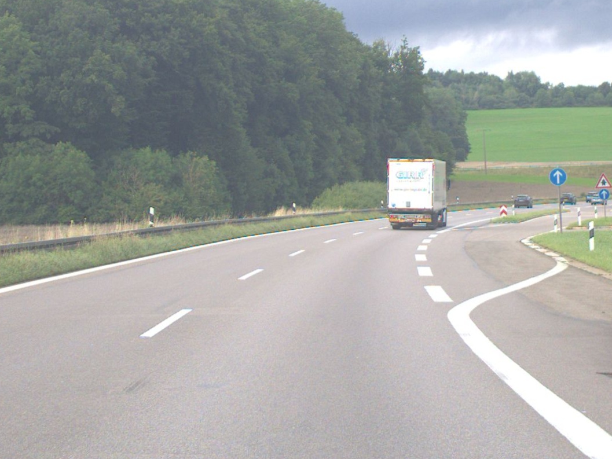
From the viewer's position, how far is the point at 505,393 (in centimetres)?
1649

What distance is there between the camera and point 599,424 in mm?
14014

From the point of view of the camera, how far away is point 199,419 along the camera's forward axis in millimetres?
14192

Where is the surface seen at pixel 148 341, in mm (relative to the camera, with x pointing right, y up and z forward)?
(-1723, -1216, 21731)

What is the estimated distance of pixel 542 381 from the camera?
17540 mm

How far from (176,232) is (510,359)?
140ft

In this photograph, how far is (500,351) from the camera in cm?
2088

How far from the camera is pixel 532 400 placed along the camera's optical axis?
15707 mm

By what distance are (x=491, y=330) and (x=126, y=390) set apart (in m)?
8.61

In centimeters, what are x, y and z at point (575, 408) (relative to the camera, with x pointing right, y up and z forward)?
(205, -136, 1509)

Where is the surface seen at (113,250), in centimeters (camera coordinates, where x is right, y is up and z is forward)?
(-477, -51, 4913)

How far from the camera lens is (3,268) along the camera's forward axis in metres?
36.0

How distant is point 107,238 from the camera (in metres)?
49.7

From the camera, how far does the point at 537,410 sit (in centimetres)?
1507
